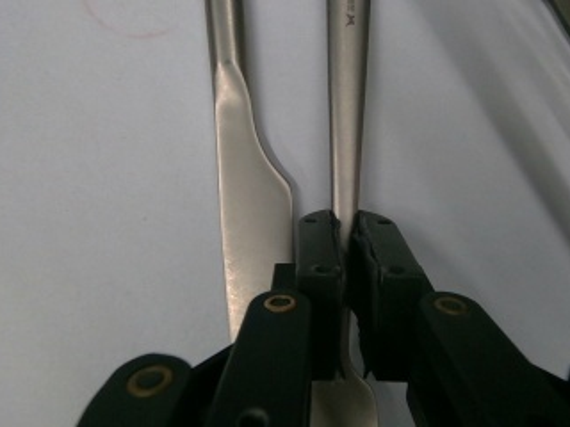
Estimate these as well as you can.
The estimated depth of point (x=241, y=137) from the camera is 112 millimeters.
The distance between the lens and the knife blade near (x=248, y=194) is 112 millimeters.
The scene depth at the fork near (x=348, y=107) is 101 millimeters.
Looking through the camera, point (x=537, y=100) is about 106 millimeters away.
The camera is separated from point (x=170, y=125) by 115 millimeters.
Measured from the camera, point (x=195, y=130) is 114 millimeters away.
